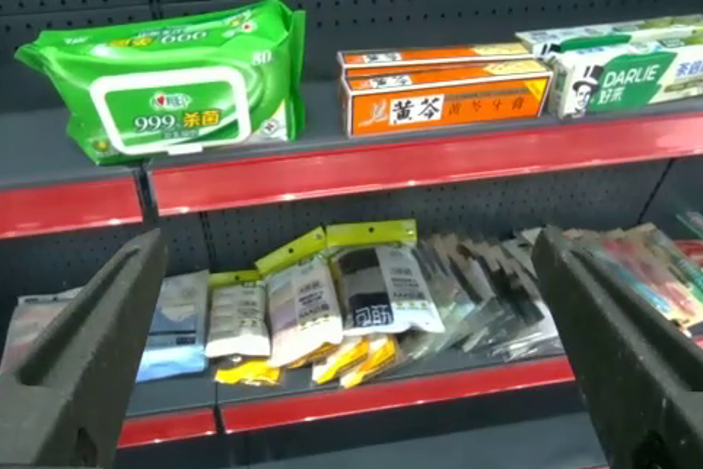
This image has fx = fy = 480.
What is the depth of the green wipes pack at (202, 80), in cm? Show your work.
Actual size ≈ 18.7 cm
Edge pixels: (63, 99), (300, 67)
Size in the image = √((300 - 63)² + (99 - 67)²) = 239 px
Distance from the camera = focal length × actual size / size in the image = 480 × 18.7 / 239 = 37.6 cm
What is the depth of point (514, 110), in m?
0.441
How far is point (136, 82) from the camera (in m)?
0.358
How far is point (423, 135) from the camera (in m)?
0.435
